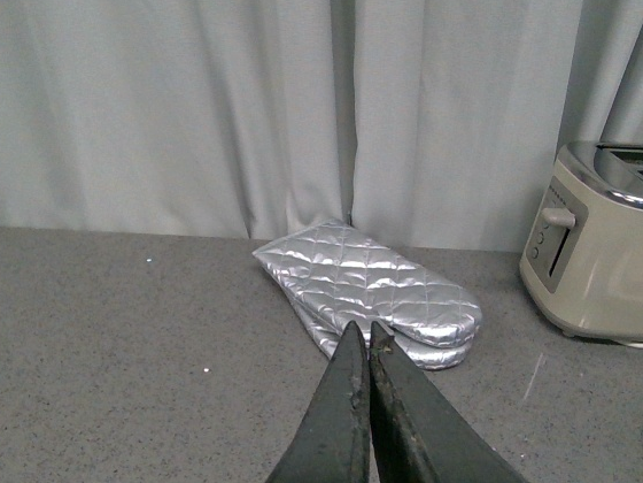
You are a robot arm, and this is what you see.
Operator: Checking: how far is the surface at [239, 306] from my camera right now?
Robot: roughly 0.565 m
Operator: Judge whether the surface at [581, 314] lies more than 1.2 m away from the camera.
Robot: no
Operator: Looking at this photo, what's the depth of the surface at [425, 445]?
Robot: roughly 0.065 m
